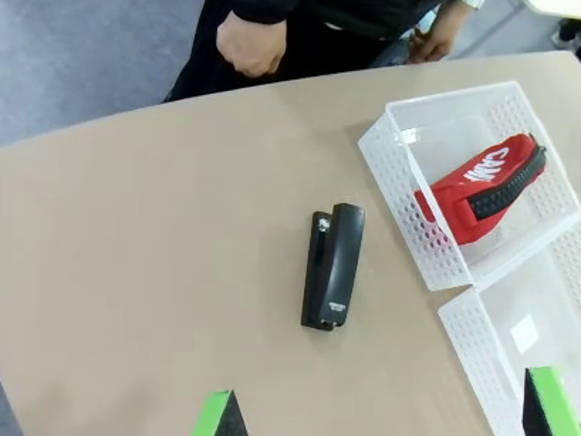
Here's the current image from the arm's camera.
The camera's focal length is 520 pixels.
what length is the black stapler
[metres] Roughly 0.118 meters.
